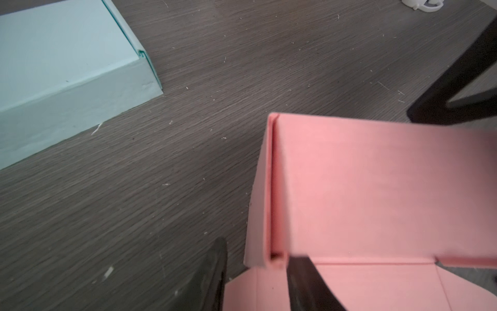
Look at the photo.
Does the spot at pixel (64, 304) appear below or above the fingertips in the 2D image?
below
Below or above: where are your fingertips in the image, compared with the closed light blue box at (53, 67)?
below
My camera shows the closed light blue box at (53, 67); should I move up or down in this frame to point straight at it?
up
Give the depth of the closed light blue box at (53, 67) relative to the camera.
about 131 mm
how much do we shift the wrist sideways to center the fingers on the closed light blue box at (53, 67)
left by 150 mm
